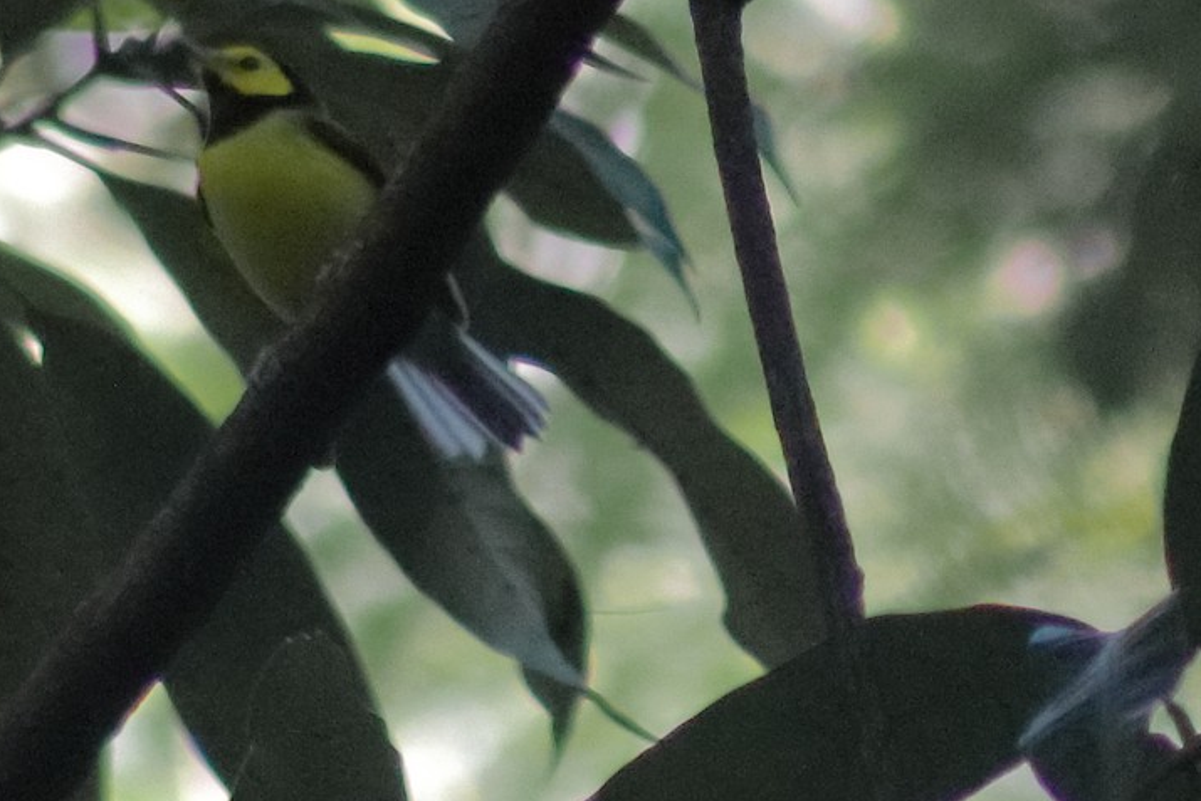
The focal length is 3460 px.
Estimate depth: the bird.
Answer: 0.79 m.
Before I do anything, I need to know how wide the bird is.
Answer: 0.04 m.
